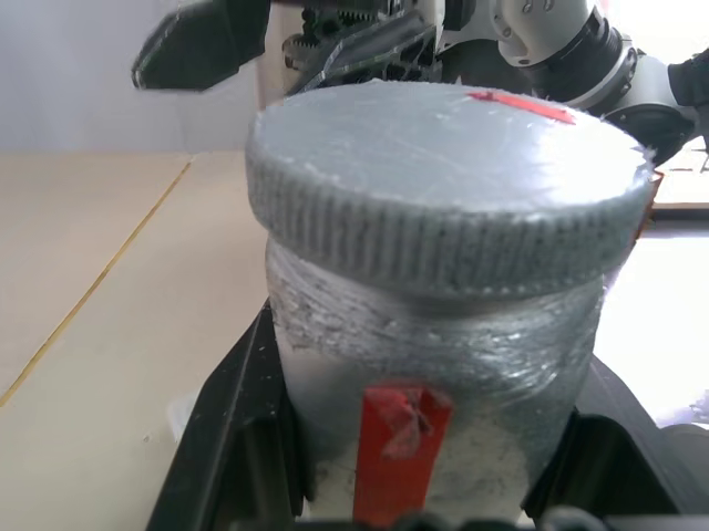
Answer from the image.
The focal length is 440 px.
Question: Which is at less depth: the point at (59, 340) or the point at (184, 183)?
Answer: The point at (59, 340).

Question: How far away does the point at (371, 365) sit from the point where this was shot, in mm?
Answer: About 54 mm.

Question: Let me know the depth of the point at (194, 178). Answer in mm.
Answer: About 516 mm.

